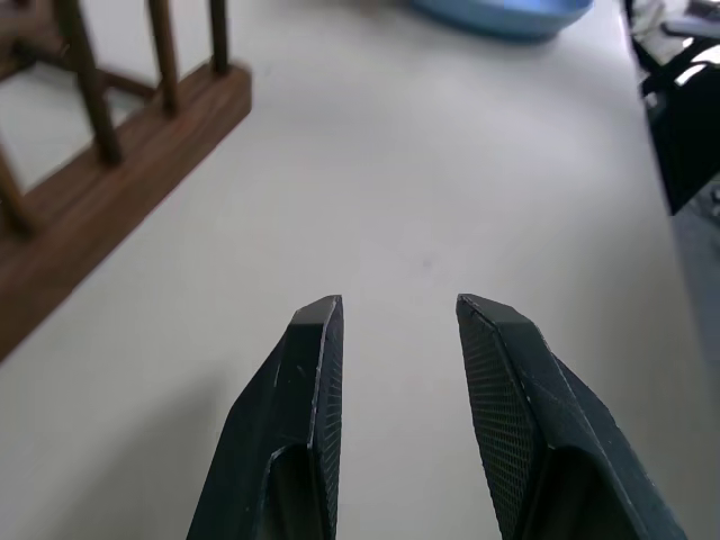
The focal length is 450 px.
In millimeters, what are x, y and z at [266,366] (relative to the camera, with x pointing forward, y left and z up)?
(72, 15, -15)

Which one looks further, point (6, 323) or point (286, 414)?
point (6, 323)

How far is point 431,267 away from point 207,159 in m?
0.11

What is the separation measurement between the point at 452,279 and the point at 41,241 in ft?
0.45

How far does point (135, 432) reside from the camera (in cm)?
11.6

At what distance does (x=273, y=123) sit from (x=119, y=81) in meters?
0.07

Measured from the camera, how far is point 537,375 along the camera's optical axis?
6.6 centimetres

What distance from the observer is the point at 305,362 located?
0.07 meters

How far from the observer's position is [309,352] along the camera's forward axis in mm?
72

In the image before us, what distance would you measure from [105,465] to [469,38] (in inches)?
13.79

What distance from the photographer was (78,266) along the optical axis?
0.449ft

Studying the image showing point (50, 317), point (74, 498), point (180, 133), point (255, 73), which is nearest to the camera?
point (74, 498)

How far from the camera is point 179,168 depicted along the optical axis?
0.17 m

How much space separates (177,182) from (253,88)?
8.6 centimetres

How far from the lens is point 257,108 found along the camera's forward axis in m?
0.22

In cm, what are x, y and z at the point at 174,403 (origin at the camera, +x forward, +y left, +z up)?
(12.3, 5.2, -3.7)

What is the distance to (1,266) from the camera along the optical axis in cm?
12.1

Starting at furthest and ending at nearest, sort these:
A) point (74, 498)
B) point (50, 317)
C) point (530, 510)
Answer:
point (50, 317), point (74, 498), point (530, 510)

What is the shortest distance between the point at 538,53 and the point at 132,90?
0.29 meters

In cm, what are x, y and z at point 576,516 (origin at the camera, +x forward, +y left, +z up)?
(5.8, -2.8, -3.2)

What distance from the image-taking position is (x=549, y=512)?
0.200 feet

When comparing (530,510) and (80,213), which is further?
(80,213)

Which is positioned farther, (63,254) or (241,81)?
(241,81)
